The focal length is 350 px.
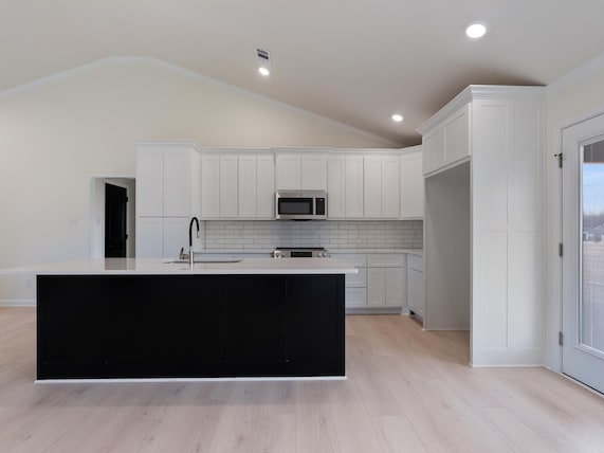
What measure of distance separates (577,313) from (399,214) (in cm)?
270

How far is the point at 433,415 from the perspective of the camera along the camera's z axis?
2209 mm

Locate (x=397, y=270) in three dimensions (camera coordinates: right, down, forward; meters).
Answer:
(1.37, 0.63, 4.97)

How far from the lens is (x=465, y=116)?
10.1ft

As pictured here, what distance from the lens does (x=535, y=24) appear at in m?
2.39

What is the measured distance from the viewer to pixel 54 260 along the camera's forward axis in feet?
17.7

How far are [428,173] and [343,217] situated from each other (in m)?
1.52

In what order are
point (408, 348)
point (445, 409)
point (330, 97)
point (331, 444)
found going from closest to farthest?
point (331, 444) → point (445, 409) → point (408, 348) → point (330, 97)

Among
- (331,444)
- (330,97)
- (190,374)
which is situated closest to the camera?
(331,444)

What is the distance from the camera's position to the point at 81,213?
5.38 m

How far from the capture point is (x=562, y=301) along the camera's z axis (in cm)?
286

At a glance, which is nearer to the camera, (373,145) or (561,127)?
(561,127)

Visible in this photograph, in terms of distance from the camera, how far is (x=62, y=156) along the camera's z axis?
5.39 meters

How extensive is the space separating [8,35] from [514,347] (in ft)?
21.3

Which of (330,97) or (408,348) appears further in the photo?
(330,97)

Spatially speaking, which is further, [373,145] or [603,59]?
[373,145]

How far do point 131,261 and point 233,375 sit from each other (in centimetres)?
138

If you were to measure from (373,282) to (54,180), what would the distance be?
5.10m

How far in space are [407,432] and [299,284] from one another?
1.24 meters

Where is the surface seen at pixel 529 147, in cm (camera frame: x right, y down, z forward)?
(198, -69, 302)

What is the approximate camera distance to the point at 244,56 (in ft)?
14.2

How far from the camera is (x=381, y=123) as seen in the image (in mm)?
4975

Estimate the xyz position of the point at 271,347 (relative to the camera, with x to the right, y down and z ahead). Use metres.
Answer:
(-0.25, 0.97, 2.78)
